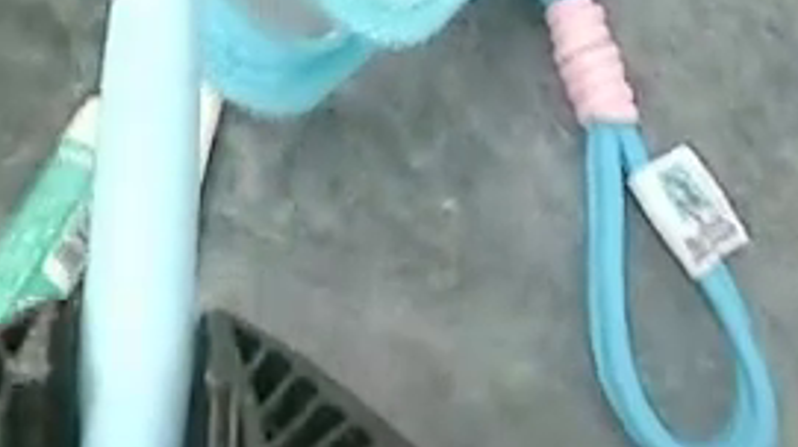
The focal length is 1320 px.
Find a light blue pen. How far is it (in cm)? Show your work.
Location: (145, 201)
Opposite edges: (99, 144), (196, 146)
Apparent size = √((196 − 99)² + (146 − 144)²) = 97 px
True size ≈ 1.1 cm
Distance = focal length × true size ÷ apparent size = 1320 × 1.1 ÷ 97 = 15.0 cm
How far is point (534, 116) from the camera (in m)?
0.334
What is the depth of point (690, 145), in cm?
34.2
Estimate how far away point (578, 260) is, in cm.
32.4
